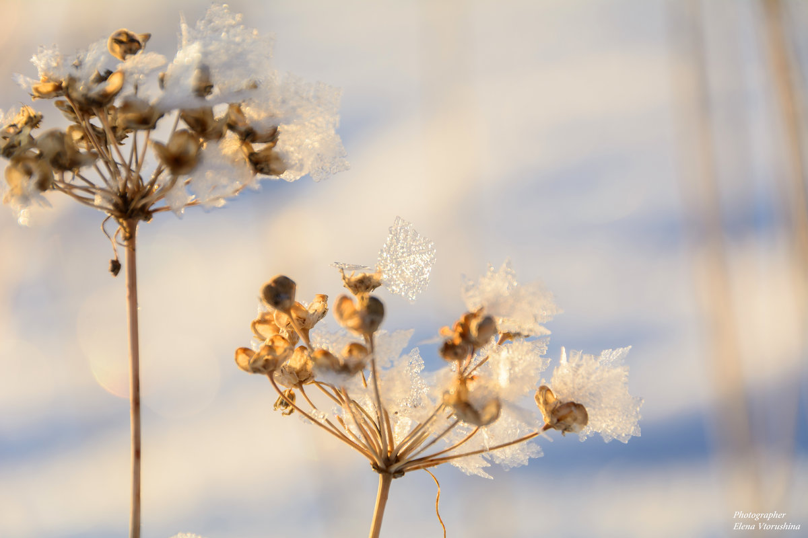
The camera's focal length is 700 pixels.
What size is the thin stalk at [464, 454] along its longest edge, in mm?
About 18 millimeters, I think.
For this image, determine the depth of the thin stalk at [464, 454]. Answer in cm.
Roughly 8.6 centimeters from the viewpoint.
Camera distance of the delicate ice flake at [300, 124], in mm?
It's roughly 89 millimeters from the lens.
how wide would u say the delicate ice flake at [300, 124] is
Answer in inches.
Around 0.4 inches across.
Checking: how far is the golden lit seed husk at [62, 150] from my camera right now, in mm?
The depth is 80 millimeters.
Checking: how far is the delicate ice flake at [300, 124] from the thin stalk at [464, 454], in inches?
Close to 1.8 inches.
